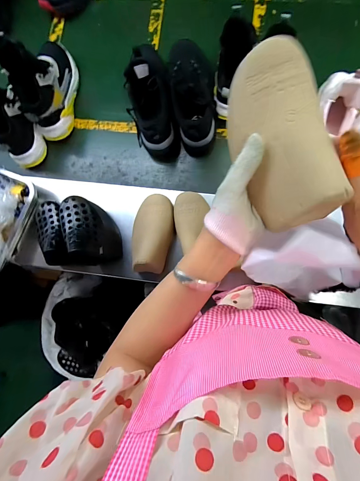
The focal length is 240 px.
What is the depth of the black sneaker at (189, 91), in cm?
61.5
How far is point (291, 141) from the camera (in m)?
0.22
